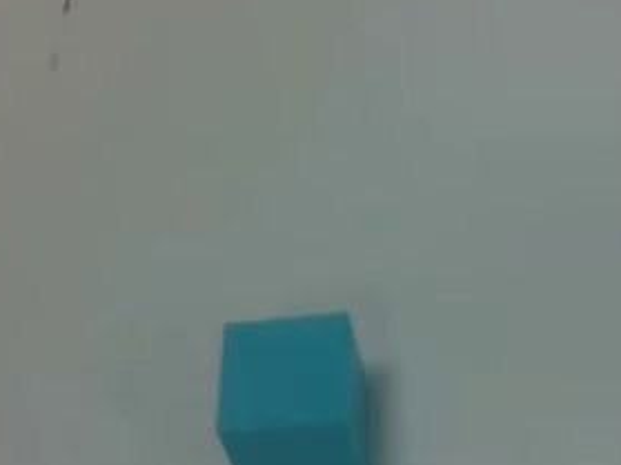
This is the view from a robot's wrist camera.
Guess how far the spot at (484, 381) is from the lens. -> 43.0 cm
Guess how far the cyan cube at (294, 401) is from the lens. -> 39.0 cm
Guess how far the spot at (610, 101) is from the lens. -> 51.4 cm
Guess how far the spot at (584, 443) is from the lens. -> 40.9 cm
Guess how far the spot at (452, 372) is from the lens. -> 43.4 cm
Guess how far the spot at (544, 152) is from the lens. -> 49.9 cm
